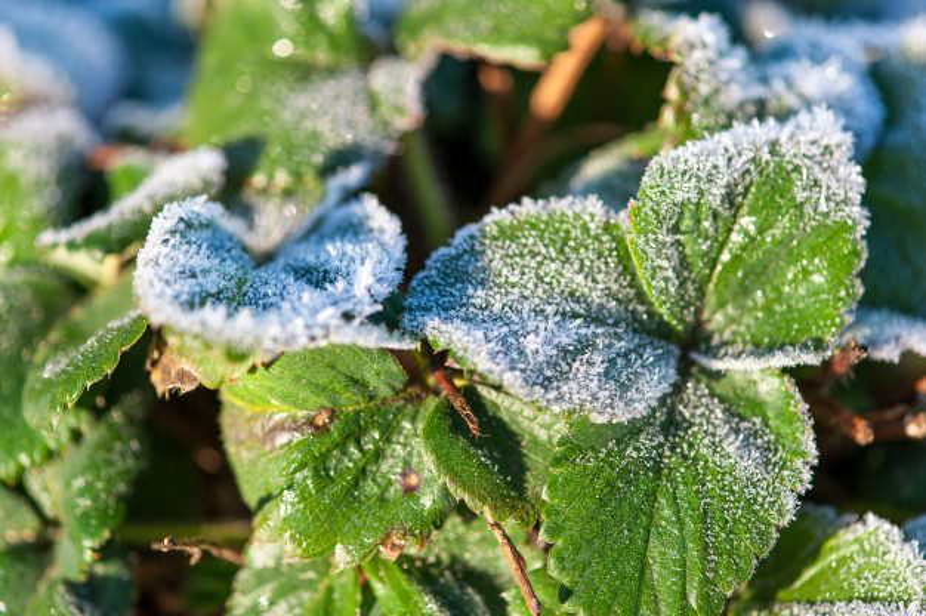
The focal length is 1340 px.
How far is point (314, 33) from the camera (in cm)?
23.8
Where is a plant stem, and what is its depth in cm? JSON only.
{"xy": [549, 105], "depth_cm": 25.3}
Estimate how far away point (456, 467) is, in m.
0.17
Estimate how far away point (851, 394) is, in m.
0.21
